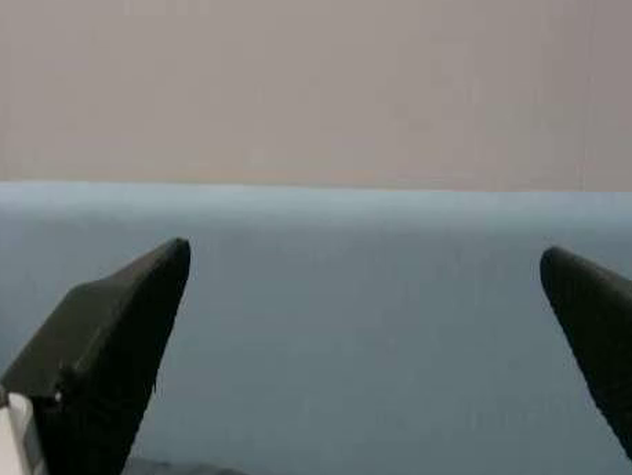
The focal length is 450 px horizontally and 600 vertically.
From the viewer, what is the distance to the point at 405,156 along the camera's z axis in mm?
702

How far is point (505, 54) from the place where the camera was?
2.110 ft

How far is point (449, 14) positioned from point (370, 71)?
0.128 meters

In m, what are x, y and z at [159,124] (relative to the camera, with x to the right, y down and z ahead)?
(-0.274, -0.147, 0.797)

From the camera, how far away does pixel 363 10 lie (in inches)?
27.01

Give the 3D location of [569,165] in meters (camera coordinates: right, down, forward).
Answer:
(0.368, -0.079, 0.640)

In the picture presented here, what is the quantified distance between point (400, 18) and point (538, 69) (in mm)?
206

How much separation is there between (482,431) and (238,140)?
1.709ft

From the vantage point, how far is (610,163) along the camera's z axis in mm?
626

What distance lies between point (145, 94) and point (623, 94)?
0.749 metres

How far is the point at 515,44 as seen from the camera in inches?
25.14

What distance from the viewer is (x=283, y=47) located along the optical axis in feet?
2.378

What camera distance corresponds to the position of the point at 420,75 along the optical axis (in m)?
0.679

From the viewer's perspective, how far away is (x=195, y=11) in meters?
0.749

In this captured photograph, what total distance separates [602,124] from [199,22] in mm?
628

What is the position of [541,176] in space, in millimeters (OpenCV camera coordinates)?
(334, -68, 652)

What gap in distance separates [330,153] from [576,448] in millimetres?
488

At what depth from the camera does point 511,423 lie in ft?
2.066
